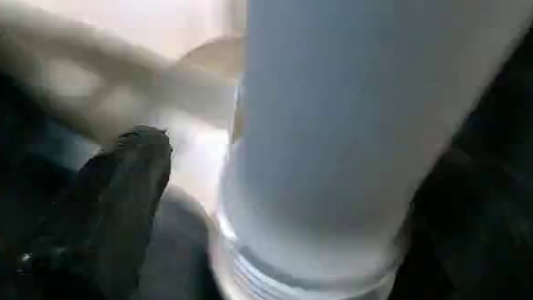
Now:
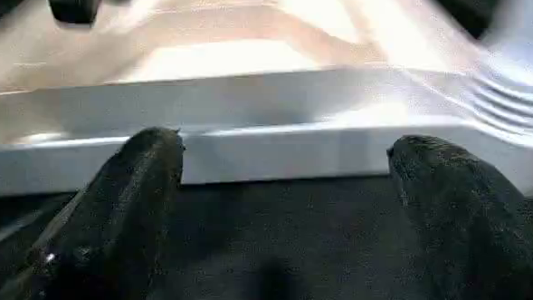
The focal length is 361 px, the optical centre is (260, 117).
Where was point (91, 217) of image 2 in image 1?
on the gripper
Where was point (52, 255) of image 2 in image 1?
on the gripper
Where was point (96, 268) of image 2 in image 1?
on the gripper
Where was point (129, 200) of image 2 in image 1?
on the gripper
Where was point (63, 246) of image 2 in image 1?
on the gripper
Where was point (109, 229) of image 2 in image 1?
on the gripper
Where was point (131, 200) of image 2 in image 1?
on the gripper
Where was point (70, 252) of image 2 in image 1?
on the gripper
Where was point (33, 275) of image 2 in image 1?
on the gripper
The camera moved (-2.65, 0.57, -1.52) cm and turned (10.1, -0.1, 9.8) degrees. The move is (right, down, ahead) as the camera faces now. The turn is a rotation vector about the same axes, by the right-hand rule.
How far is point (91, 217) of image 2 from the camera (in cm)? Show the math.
Match in image 1: it moves with the camera, so can't triangulate
Estimated depth ≈ 6.9 cm
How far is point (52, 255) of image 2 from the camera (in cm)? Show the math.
Match in image 1: it moves with the camera, so can't triangulate
Estimated depth ≈ 6.1 cm
